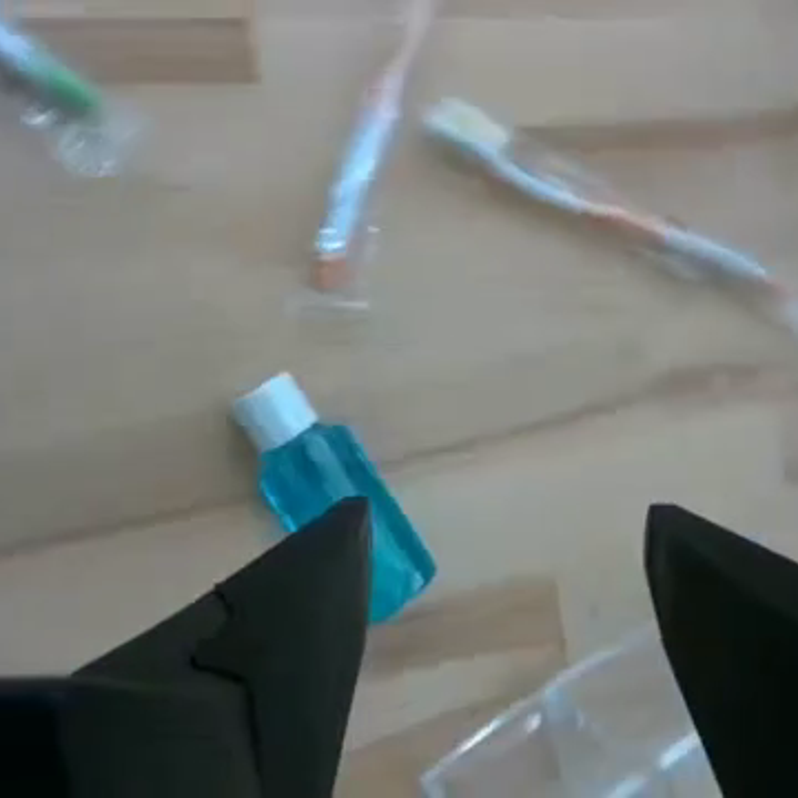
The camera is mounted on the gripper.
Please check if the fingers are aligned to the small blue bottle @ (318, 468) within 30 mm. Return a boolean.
false
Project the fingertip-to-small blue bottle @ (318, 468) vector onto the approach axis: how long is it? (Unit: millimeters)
121
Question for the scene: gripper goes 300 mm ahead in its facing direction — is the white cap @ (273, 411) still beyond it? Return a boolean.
false
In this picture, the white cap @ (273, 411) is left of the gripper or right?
left
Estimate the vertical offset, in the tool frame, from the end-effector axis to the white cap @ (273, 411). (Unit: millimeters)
down by 28
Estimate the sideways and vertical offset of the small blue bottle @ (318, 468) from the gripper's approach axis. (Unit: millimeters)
left by 53 / down by 46
